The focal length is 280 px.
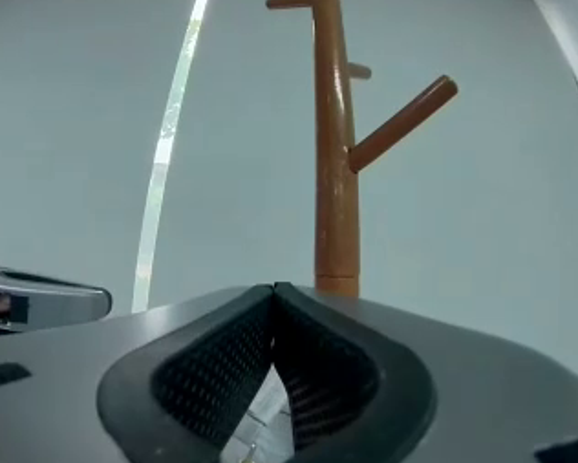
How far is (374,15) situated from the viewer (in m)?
0.784

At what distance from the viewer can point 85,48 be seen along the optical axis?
695 millimetres

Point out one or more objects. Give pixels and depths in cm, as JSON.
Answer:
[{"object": "coat rack", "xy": [331, 121], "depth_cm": 19.9}]

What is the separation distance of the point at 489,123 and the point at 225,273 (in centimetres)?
94.1

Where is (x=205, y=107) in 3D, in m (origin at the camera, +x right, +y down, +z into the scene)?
(-0.239, -0.345, 0.705)

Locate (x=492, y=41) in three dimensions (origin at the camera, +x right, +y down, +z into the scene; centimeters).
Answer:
(88.0, -71.8, 82.2)

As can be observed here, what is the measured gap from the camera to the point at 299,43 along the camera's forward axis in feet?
2.448

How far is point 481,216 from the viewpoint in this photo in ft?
2.429

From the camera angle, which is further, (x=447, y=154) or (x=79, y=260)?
(x=447, y=154)

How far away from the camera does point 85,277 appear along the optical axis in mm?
649

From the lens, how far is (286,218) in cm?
69.2

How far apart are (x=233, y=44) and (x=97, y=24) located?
579 mm

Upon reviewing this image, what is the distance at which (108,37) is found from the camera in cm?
70.5

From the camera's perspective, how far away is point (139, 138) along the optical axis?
2.253 ft

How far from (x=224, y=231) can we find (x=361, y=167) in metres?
0.531

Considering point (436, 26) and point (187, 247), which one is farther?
point (436, 26)

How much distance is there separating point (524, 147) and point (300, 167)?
802 millimetres
